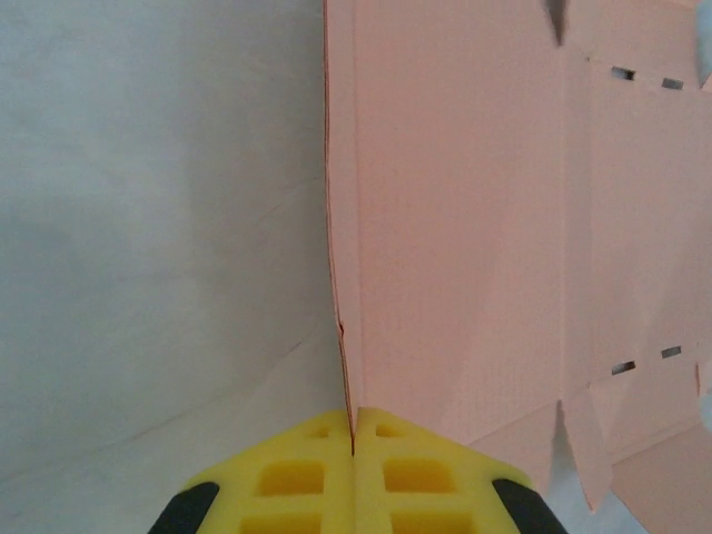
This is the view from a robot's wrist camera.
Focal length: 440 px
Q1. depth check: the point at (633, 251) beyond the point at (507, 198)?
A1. Yep

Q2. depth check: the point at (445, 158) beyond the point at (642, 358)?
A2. Nope

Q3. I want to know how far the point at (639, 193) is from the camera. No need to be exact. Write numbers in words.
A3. Twenty centimetres

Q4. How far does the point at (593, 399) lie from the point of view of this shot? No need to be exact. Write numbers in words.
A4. Twenty centimetres

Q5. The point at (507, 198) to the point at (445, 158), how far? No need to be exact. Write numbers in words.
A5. Three centimetres

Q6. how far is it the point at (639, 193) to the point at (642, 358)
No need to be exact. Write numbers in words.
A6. Eight centimetres

